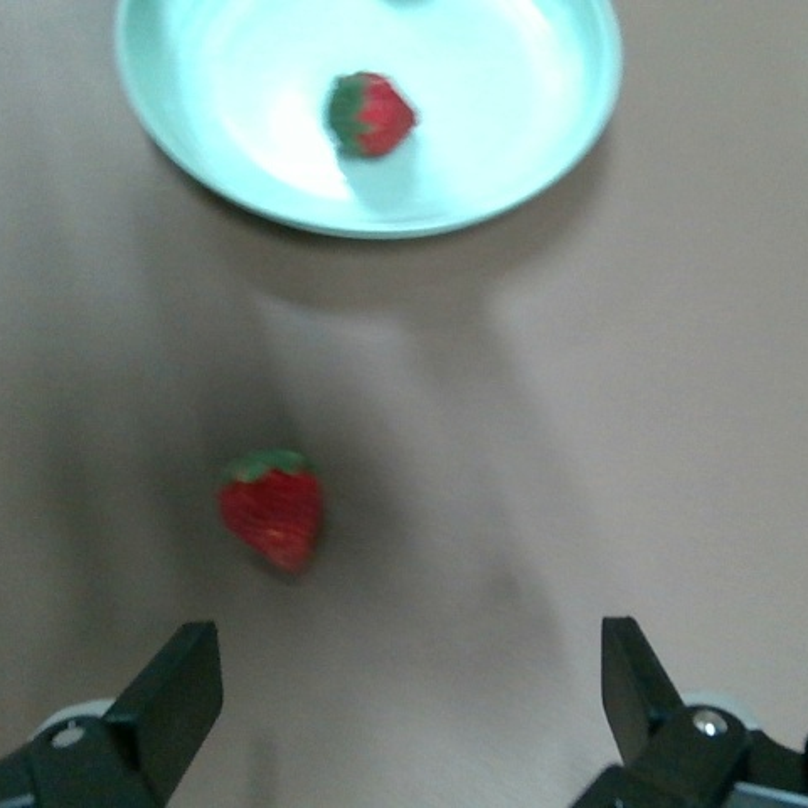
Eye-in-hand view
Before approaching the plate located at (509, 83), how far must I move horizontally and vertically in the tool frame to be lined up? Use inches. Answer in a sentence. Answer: Aligning the claw with the plate located at (509, 83) in the gripper frame takes 1.4 inches to the right and 7.3 inches up.
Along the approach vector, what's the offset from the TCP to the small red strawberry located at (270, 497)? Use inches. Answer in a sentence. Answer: The gripper's remaining advance to be level with the small red strawberry located at (270, 497) is 1.7 inches.
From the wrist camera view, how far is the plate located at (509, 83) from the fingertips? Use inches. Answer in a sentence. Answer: The straight-line distance between the gripper tips and the plate located at (509, 83) is 9.2 inches.
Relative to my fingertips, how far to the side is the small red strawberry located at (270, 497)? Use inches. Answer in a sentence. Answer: I need to move sideways to line up with the small red strawberry located at (270, 497), and the move is 1.8 inches to the left.
